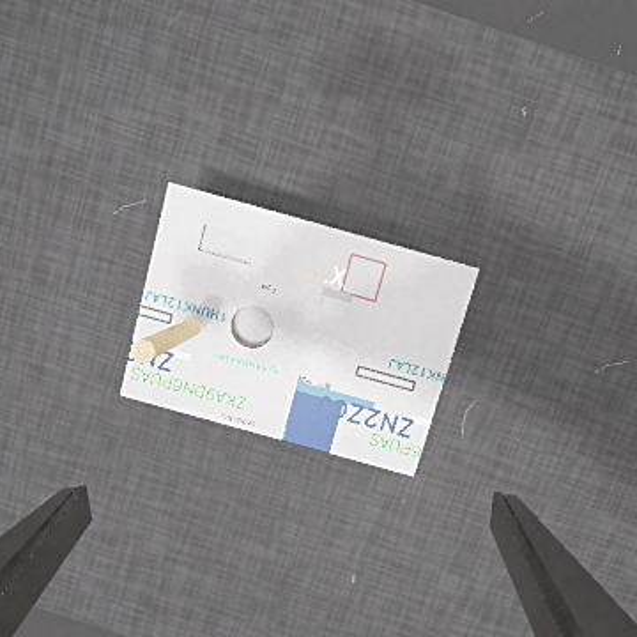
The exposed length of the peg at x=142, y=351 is 6.6 cm.
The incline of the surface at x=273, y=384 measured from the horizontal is 0 degrees.
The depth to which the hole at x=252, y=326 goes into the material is 0.9 cm.
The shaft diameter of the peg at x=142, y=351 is 0.9 cm.
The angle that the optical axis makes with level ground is 82 degrees.
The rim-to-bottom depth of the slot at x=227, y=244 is 0.3 cm.
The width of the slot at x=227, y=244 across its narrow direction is 1.4 cm.
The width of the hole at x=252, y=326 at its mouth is 2.2 cm.
